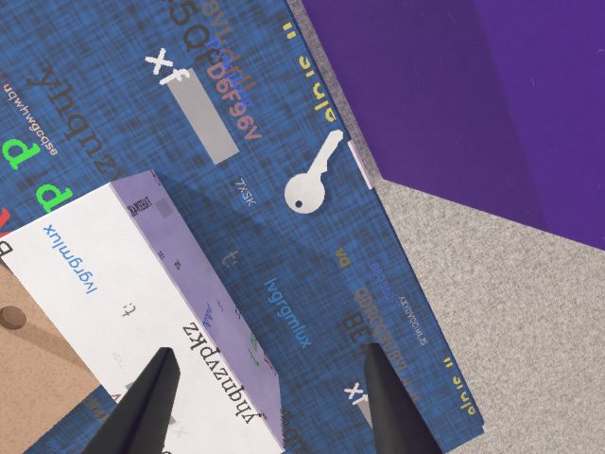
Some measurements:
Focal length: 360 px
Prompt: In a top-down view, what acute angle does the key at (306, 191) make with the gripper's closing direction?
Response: approximately 68°

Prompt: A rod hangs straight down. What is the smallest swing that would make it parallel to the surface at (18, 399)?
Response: approximately 90°

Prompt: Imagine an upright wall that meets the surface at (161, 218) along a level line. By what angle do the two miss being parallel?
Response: approximately 0°

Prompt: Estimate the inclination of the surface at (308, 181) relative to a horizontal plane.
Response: approximately 0°

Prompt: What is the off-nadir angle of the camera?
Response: approximately 16°

